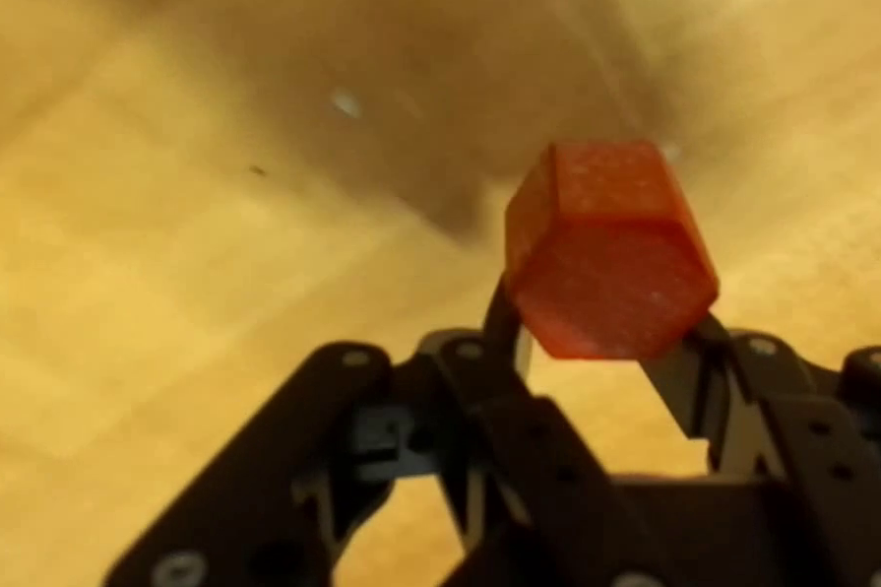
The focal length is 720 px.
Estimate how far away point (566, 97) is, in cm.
16.9
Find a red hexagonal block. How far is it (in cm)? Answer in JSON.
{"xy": [612, 283], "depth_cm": 13.0}
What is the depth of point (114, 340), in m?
0.196
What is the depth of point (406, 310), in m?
0.204
